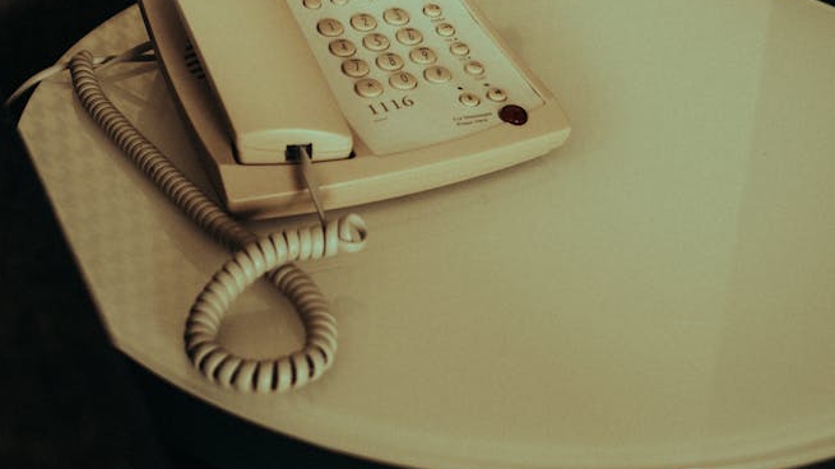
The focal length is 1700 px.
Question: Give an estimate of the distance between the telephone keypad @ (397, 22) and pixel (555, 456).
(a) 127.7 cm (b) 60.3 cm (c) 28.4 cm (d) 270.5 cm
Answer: c

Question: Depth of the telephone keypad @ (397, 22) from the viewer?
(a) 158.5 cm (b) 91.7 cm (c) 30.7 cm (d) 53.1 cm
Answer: b

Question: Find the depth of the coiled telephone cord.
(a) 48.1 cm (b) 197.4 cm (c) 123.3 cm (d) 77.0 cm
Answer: d

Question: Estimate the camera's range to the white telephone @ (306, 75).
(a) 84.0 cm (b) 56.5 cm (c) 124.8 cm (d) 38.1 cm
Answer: a

